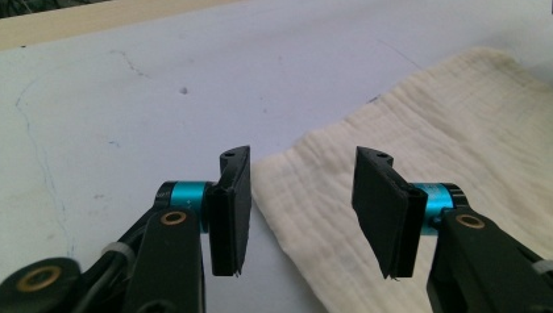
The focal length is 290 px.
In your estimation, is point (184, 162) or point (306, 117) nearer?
point (184, 162)

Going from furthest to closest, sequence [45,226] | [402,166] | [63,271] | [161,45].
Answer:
[161,45] → [402,166] → [45,226] → [63,271]

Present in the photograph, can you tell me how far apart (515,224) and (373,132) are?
0.10 metres

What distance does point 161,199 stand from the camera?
0.08 m

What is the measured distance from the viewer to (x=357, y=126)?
20.3 centimetres

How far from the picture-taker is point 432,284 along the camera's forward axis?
7.1 centimetres

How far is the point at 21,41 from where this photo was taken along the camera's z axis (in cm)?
21.3

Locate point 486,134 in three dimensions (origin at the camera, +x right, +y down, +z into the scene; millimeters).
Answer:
(160, -17, 217)

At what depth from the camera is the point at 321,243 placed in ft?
0.49

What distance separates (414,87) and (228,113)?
0.516 feet

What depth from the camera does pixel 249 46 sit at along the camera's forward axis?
0.24 metres

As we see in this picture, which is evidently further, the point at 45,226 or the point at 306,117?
the point at 306,117

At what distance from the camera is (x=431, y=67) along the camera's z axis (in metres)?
0.26

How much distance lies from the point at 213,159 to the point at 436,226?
0.13 m

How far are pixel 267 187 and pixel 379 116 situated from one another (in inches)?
4.18

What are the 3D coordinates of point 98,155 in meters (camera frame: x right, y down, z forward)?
(-0.102, 0.000, 0.162)

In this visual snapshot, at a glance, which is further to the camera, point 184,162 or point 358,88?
point 358,88

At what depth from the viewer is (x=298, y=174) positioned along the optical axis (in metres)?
0.17

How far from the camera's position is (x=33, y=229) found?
0.14 meters

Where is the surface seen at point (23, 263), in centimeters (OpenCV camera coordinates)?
(-11.3, 4.8, 12.7)

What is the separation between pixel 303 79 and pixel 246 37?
2.67 inches

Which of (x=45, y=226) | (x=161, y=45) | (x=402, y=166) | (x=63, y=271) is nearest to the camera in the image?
(x=63, y=271)

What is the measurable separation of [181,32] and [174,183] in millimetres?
199
